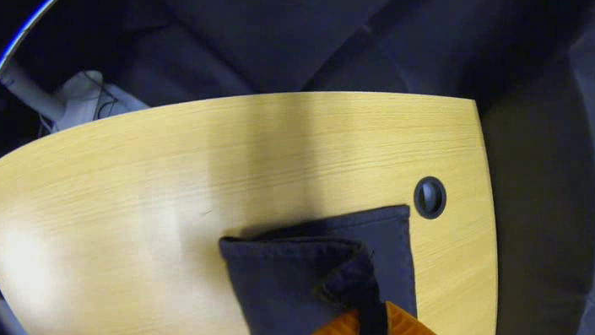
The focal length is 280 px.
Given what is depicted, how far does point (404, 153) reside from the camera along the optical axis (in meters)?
0.29

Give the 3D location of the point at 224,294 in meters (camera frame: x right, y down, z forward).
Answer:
(-0.074, 0.122, 0.213)

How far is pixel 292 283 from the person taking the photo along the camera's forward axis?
202 millimetres

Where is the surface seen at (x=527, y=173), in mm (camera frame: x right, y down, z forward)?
(300, -1, 262)

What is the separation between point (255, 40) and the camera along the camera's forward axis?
21.45 inches

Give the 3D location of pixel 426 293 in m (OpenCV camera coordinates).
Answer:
(0.157, 0.183, 0.279)

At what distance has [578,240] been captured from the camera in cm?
17.1

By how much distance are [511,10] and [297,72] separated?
0.48 meters

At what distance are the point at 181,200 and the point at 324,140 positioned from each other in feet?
0.49

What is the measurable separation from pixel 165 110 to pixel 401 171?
0.847 ft

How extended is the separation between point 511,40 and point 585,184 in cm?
24.5

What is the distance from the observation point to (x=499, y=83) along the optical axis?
297 millimetres

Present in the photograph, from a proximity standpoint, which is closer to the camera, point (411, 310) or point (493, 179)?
point (411, 310)

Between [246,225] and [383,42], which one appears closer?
[246,225]

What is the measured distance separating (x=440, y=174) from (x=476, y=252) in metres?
0.15

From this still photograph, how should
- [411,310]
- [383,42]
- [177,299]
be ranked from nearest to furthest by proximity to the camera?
[177,299]
[411,310]
[383,42]

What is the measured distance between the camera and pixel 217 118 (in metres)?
0.24

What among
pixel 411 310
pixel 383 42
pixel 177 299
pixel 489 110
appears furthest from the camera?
pixel 383 42

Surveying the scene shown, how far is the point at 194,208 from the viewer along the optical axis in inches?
8.65

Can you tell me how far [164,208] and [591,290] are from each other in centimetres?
47.2

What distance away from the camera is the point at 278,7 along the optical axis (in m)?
0.43

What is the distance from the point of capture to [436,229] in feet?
0.97
